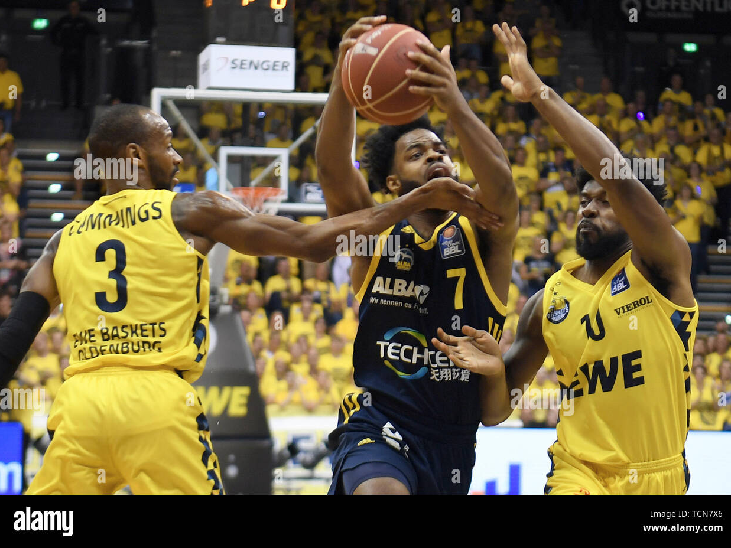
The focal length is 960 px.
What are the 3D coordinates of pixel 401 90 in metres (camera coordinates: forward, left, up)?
(3.92, -0.15, 0.75)

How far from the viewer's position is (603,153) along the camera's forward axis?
156 inches

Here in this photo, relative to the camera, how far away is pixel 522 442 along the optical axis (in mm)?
8160

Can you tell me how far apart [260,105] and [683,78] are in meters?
7.34

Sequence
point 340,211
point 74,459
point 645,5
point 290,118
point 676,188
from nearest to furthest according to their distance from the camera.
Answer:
point 74,459 → point 340,211 → point 290,118 → point 676,188 → point 645,5

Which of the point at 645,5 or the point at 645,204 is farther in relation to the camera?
the point at 645,5

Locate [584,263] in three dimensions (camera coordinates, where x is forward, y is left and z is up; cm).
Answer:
(457, -104, 5)

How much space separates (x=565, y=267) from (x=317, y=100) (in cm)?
488

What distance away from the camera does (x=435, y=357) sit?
4.19 meters

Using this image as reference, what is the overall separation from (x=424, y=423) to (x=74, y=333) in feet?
4.97

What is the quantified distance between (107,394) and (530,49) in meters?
11.4

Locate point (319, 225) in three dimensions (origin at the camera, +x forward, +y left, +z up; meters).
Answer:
(4.03, 0.19, 0.20)

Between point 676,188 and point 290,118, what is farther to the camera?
point 676,188

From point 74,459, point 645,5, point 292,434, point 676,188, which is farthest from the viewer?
point 645,5

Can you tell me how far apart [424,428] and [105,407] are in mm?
1348

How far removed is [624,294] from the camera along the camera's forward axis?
4.22 m

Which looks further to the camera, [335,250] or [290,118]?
[290,118]

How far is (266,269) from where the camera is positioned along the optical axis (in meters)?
10.7

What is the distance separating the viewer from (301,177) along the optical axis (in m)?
10.2

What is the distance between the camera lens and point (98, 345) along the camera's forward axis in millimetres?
3784

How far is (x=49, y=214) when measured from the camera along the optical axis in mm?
12144

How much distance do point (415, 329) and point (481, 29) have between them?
10.5 metres

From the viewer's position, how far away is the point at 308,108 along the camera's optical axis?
1060cm
